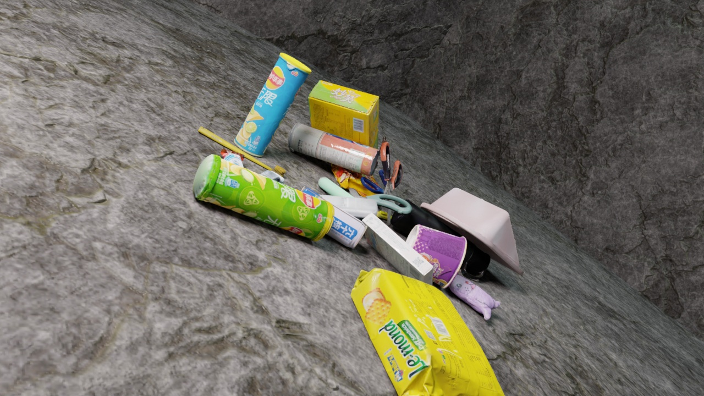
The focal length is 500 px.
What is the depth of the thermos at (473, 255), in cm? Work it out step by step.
Edges: (394, 213), (485, 272)
Actual size across the line of sight ≈ 24.6 cm
Size in the image = sqrt((485 - 394)^2 + (272 - 213)^2) = 108 px
Depth = focal length * actual size / size in the image = 500 * 24.6 / 108 = 113.9 cm
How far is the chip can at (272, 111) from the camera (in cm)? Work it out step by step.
Edges: (297, 59), (247, 152)
Actual size across the line of sight ≈ 21.8 cm
Size in the image = sqrt((297 - 247)^2 + (152 - 59)^2) = 106 px
Depth = focal length * actual size / size in the image = 500 * 21.8 / 106 = 102.8 cm
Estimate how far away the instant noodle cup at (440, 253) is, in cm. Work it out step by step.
Edges: (406, 241), (464, 258)
Actual size across the line of sight ≈ 11.8 cm
Size in the image = sqrt((464 - 406)^2 + (258 - 241)^2) = 60 px
Depth = focal length * actual size / size in the image = 500 * 11.8 / 60 = 98.3 cm
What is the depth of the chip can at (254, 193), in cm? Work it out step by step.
Edges: (195, 172), (333, 220)
Actual size across the line of sight ≈ 22.8 cm
Size in the image = sqrt((333 - 195)^2 + (220 - 172)^2) = 146 px
Depth = focal length * actual size / size in the image = 500 * 22.8 / 146 = 78.1 cm
